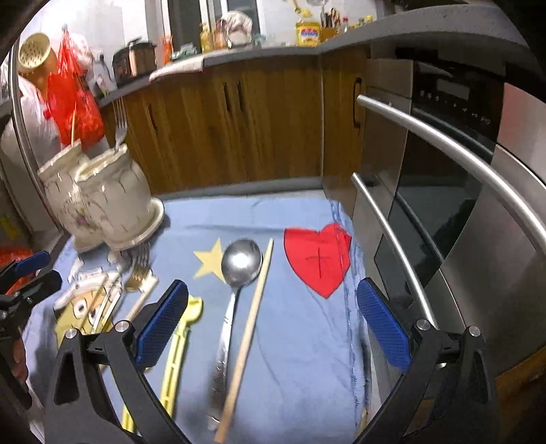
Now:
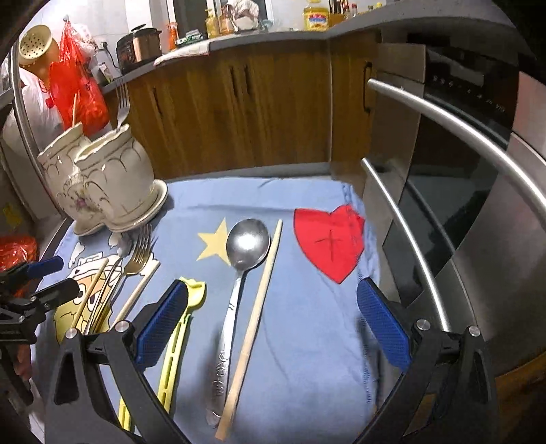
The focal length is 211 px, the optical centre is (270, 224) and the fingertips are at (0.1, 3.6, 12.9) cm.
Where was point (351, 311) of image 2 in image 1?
[339, 323]
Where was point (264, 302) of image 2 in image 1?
[257, 315]
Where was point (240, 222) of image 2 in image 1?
[234, 241]
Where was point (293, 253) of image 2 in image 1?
[285, 270]
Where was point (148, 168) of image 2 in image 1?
[146, 187]
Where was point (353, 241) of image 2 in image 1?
[340, 258]
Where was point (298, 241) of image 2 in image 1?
[288, 259]
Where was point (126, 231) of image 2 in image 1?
[125, 249]
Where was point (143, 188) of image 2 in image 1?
[141, 207]
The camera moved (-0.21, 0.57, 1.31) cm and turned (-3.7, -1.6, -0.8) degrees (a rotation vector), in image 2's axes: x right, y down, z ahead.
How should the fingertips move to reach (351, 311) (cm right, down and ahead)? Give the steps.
Match in image 1: (339, 323)
Lens distortion: too large to triangulate
Depth by eye ≈ 13.5 cm
Right of the camera ≈ 5.9 cm
Down from the camera ≈ 6.3 cm
From the fingertips = (right, down, depth) - fingertips = (5.9, 6.3, 13.5) - (0.1, 3.6, 12.9) = (5.8, 2.7, 0.6) cm
Would closing now pinch that exact spot? no
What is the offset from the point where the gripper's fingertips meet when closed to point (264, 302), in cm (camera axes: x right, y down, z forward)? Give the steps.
Match in image 1: (257, 315)
Lens distortion: small
Without the rotation = (257, 315) rotated by (3.7, 1.6, 0.8) degrees = (262, 299)
Disparity in y = 299 - 302 = -3 px, too small to triangulate
Depth by eye ≈ 15.1 cm
Right of the camera ≈ -0.4 cm
Down from the camera ≈ 5.9 cm
From the fingertips = (right, down, depth) - fingertips = (-0.4, 5.9, 15.1) - (0.1, 3.6, 12.9) = (-0.5, 2.3, 2.2) cm
Would closing now pinch that exact spot? no
